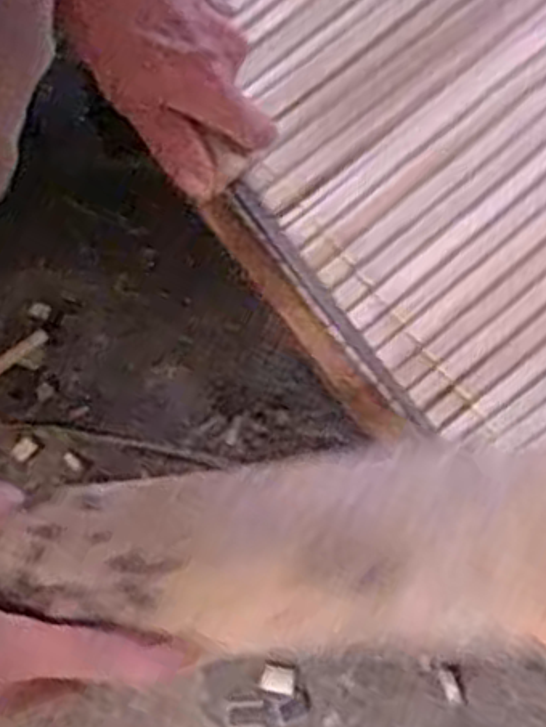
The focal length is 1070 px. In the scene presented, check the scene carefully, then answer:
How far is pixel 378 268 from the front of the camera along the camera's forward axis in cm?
56.5

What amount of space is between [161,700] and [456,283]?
26.2 centimetres

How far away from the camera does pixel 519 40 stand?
1.913 ft

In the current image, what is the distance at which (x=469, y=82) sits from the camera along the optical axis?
583 mm

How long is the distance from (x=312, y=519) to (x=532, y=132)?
0.268 m

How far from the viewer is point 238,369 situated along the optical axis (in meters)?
0.602

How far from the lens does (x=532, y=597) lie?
1.396 feet

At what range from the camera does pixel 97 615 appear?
1.525 feet

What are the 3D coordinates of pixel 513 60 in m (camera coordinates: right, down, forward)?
(0.134, -0.168, 0.583)

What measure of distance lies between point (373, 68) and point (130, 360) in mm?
212

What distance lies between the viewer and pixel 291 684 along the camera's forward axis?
1.874ft

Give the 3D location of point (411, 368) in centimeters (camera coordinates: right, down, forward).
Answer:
(7.1, 0.2, 55.3)

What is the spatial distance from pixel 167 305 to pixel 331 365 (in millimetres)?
105

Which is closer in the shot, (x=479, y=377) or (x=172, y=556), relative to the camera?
(x=172, y=556)

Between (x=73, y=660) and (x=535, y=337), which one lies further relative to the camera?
(x=535, y=337)

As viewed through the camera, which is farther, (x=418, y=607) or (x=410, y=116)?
(x=410, y=116)

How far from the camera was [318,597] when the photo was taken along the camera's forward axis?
0.434 metres

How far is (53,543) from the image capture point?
18.61 inches

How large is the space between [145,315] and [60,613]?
0.193 metres

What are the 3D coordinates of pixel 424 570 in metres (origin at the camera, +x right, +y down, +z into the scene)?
(0.057, 0.076, 0.418)

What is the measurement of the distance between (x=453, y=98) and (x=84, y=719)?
0.379 m
